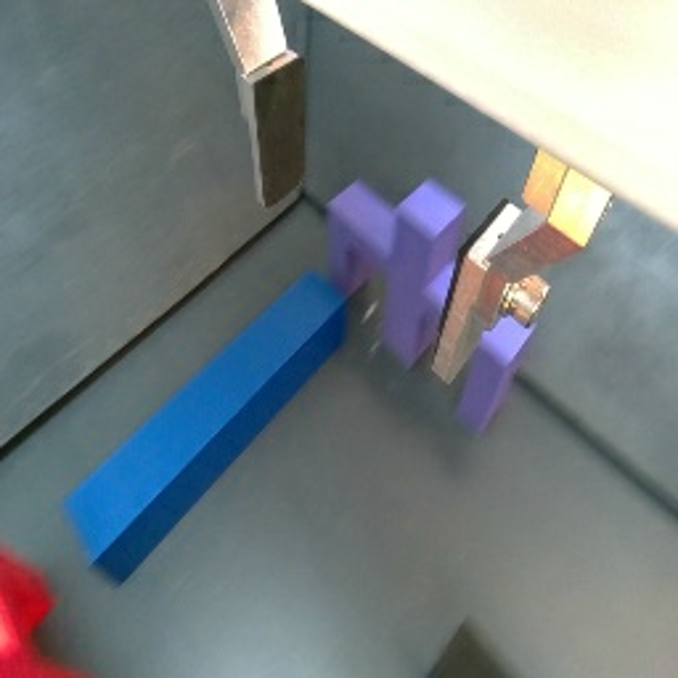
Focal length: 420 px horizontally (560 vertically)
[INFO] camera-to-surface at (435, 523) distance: 26.5 cm
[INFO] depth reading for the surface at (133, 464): 24.7 cm
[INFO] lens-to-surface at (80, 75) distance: 30.2 cm
